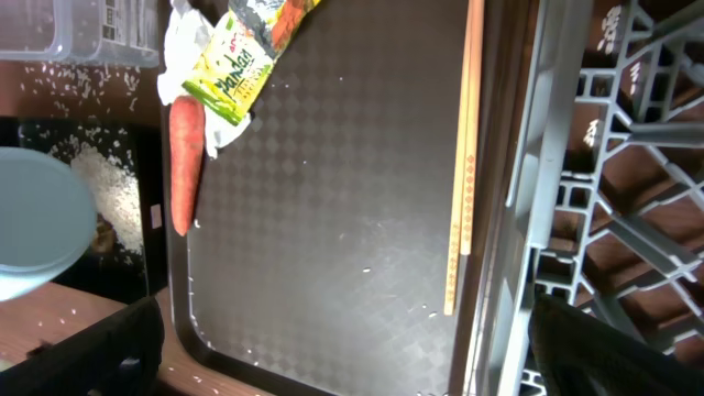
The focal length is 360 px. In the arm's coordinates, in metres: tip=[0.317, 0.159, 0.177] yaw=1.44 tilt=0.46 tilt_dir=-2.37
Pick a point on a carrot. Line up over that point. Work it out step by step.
Carrot: pixel (187, 117)
Going straight down, the gripper lands at: (440, 209)
Error right in the image ≈ -0.213 m
Error up in the image ≈ 0.070 m
Image right, in the arm's axes = (cos(yaw), sin(yaw)) = (cos(1.44), sin(1.44)) = (0.130, 0.991)
Image up, in the arm's axes = (-sin(yaw), cos(yaw)) = (-0.991, 0.130)
Move = error right × image right + error up × image up = -0.213 × (0.130, 0.991) + 0.070 × (-0.991, 0.130) = (-0.097, -0.202) m
New position = tip + move = (0.317, 0.159) + (-0.097, -0.202) = (0.220, -0.043) m
Length of the move = √((-0.097)² + (-0.202)²) = 0.224 m
Lined up before the move (within 0.02 m)? 0.224 ≥ 0.02, so no
